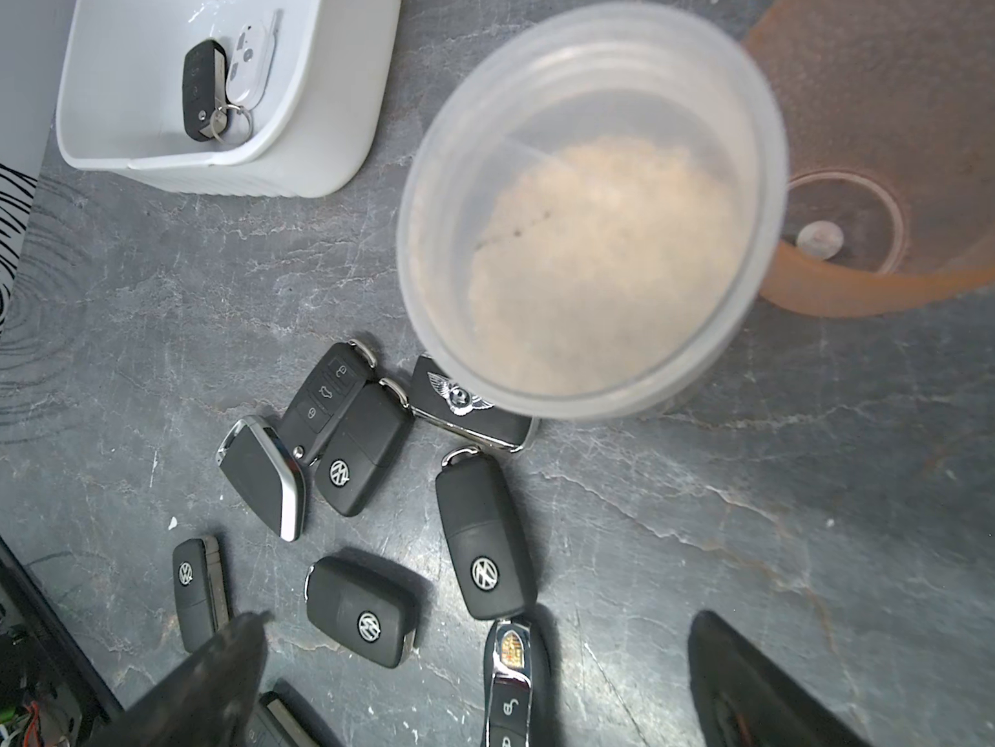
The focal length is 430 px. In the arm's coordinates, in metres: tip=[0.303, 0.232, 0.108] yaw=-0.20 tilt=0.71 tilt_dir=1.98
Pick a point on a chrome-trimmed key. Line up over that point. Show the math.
Chrome-trimmed key: at (512, 686)
Where the gripper would land: (585, 526)
Gap right in the image: about -0.028 m
Gap up in the image: about -0.060 m
Image right, in the arm's axes = (cos(yaw), sin(yaw)) = (cos(-0.20), sin(-0.20)) = (0.980, -0.199)
Image up, in the arm's axes = (-sin(yaw), cos(yaw)) = (0.199, 0.980)
Move = gap right * image right + gap up * image up = -0.028 * (0.980, -0.199) + (-0.060) * (0.199, 0.980) = (-0.039, -0.053) m
New position = tip + move = (0.303, 0.232) + (-0.039, -0.053) = (0.264, 0.179) m
Distance to move = sqrt((-0.039)^2 + (-0.053)^2) = 0.066 m
Lined up already (within 0.02 m)? 0.066 >= 0.02, so no
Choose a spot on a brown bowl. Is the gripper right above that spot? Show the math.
Brown bowl: at (945, 123)
Where the gripper would land: (585, 526)
Gap right in the image: about 0.109 m
Gap up in the image: about 0.118 m
Image right, in the arm's axes = (cos(yaw), sin(yaw)) = (cos(-0.20), sin(-0.20)) = (0.980, -0.199)
Image up, in the arm's axes = (-sin(yaw), cos(yaw)) = (0.199, 0.980)
Move = gap right * image right + gap up * image up = 0.109 * (0.980, -0.199) + 0.118 * (0.199, 0.980) = (0.130, 0.094) m
New position = tip + move = (0.303, 0.232) + (0.130, 0.094) = (0.433, 0.326) m
Distance to move = sqrt(0.130^2 + 0.094^2) = 0.160 m
Lined up (within 0.02 m)? 0.160 >= 0.02, so no
